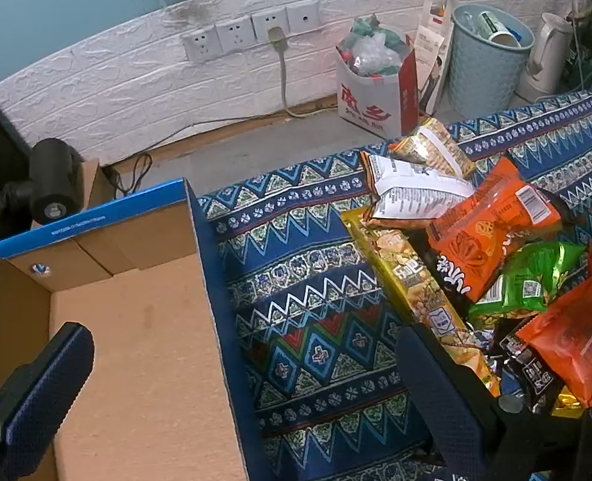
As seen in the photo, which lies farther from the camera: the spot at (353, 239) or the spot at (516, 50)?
The spot at (516, 50)
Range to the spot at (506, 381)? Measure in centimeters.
28.5 centimetres
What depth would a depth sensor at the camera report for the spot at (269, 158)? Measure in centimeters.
93.4 centimetres
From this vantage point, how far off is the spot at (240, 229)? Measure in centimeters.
38.7 centimetres
